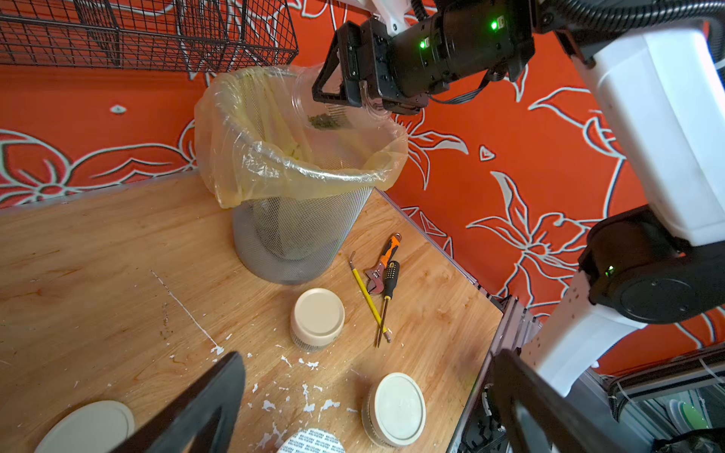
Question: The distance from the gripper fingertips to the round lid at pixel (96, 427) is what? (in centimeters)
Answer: 39.5 cm

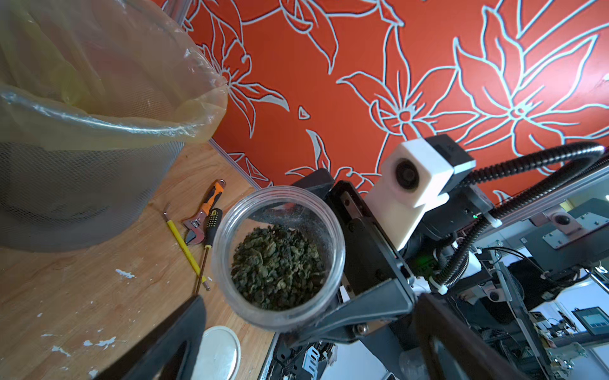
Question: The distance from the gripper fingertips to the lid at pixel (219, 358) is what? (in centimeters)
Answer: 32.4 cm

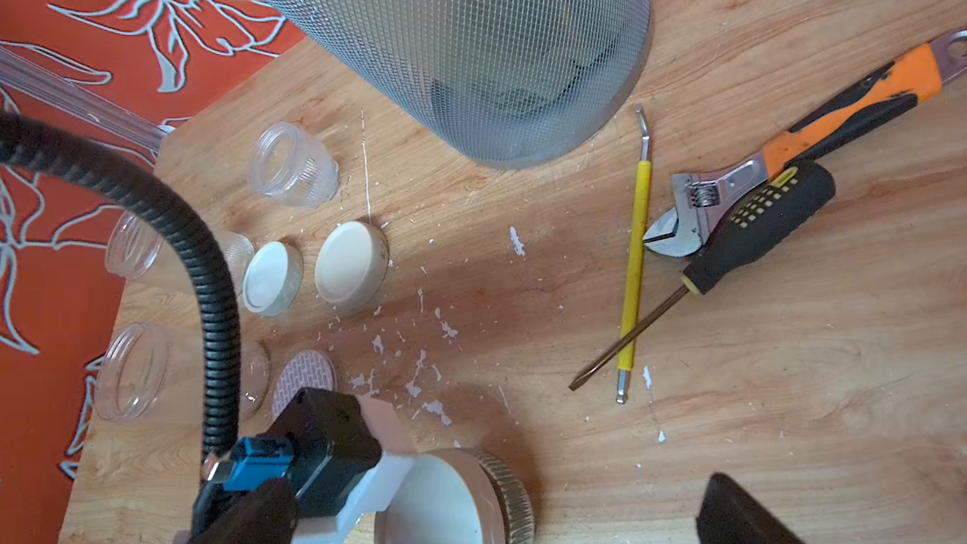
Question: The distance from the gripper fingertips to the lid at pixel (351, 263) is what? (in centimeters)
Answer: 36.2 cm

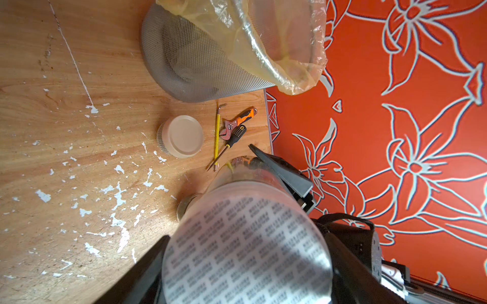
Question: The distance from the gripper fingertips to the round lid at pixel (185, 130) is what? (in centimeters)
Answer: 28.9 cm

